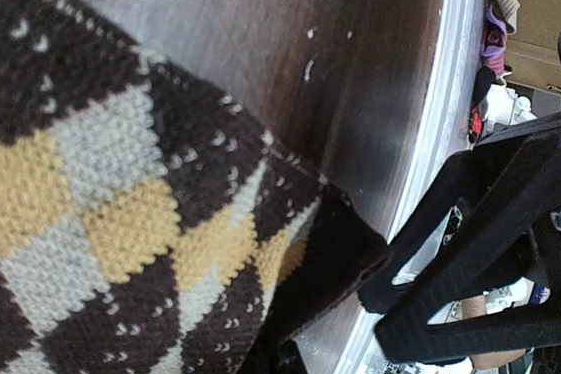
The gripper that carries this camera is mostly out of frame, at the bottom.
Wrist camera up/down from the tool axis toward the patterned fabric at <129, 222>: up
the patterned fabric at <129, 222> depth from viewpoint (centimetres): 4.2
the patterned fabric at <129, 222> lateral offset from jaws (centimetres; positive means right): -1.9
